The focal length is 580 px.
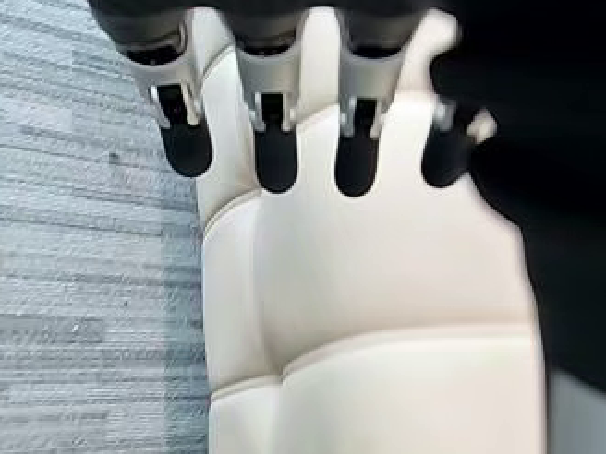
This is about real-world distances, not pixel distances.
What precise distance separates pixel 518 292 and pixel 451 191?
0.096m

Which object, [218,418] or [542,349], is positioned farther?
[218,418]

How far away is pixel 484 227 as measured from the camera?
0.448 m

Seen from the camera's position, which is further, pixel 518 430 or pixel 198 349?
pixel 198 349

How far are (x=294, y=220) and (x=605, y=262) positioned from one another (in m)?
0.394

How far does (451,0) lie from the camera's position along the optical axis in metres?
0.062

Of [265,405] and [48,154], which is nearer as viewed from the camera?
[265,405]

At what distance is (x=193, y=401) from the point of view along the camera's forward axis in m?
0.692

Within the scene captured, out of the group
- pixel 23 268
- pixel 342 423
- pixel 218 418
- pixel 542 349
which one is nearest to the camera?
pixel 542 349

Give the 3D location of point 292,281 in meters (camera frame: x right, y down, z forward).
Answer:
(-0.007, 0.041, 0.432)

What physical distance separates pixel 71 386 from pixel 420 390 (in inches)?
17.19

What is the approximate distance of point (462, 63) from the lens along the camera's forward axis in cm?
6.3

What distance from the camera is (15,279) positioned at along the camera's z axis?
67.9cm

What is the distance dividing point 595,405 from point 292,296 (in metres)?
0.370

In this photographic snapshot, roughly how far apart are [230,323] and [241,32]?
417 millimetres

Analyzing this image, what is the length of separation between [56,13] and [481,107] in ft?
2.948

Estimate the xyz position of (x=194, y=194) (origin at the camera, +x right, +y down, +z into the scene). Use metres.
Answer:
(-0.145, -0.042, 0.810)

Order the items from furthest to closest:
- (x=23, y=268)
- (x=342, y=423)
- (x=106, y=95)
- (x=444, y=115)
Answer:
(x=106, y=95) > (x=23, y=268) > (x=342, y=423) > (x=444, y=115)

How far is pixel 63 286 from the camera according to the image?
695 millimetres

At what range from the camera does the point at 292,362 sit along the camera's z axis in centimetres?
41.5

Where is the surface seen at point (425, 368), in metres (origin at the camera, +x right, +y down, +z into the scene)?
(0.084, 0.098, 0.385)

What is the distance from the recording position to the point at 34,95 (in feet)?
2.573

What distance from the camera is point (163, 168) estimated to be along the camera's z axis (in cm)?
81.0
